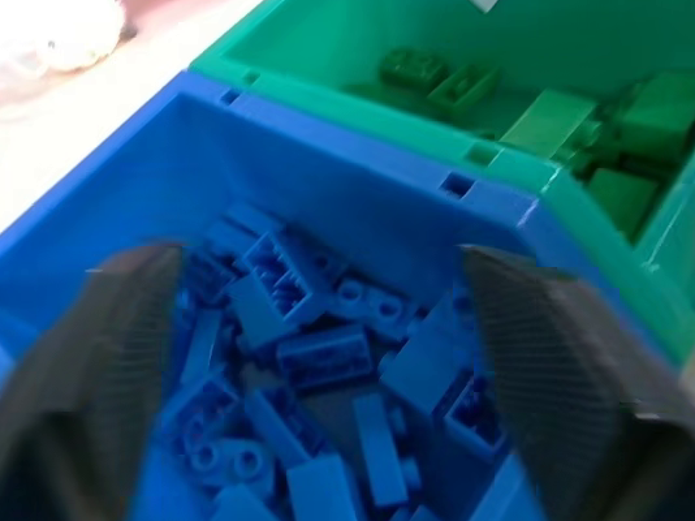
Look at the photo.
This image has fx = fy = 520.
Give me the width of the blue block seen at <328, 356>, please. Report lengths in centimetres.

Approx. 1.9 centimeters

how long the blue block seen at <328, 356> in real life
Report lengths in centimetres.

Approx. 3.5 centimeters

which one is more distant the blue brick seen at <392, 476> or the blue block seen at <328, 356>

The blue block

Give me the range from the camera to the slimmer green block seen at <622, 193>. Report lengths in centimetres.

Approx. 19.1 centimeters

